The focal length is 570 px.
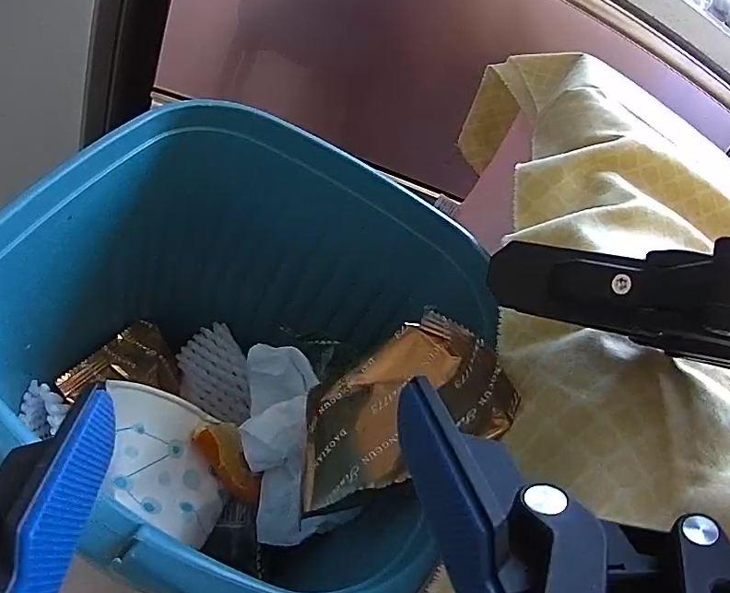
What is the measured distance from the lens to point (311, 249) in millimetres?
291

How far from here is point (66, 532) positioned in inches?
3.16

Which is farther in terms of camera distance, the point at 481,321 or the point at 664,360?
the point at 481,321

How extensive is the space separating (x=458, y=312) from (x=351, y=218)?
0.227 ft

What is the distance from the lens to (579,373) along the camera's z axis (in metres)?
0.172

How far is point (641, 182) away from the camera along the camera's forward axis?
0.866 ft

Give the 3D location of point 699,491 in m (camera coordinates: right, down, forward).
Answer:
(0.107, 0.062, 0.148)

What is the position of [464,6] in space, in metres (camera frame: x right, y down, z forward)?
(0.115, -0.298, 0.537)

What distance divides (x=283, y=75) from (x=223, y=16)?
99 millimetres

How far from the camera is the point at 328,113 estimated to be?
0.648 meters

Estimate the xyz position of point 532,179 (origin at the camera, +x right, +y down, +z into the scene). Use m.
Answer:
(0.081, -0.054, 0.260)

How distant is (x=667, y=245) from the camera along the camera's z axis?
0.238 m

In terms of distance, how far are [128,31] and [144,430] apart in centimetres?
50.8

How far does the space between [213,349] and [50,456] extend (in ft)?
0.799

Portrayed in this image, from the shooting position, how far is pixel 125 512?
0.448ft

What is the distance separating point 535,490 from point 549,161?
21.2cm

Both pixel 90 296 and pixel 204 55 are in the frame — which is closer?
pixel 90 296

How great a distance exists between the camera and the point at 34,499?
0.073m

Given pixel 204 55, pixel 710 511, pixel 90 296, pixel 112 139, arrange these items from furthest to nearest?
pixel 204 55
pixel 90 296
pixel 112 139
pixel 710 511

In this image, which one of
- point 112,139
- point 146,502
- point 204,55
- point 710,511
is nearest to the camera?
point 710,511

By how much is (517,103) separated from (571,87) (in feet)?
0.317

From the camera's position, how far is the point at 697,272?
4.41 inches

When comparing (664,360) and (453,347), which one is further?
(453,347)
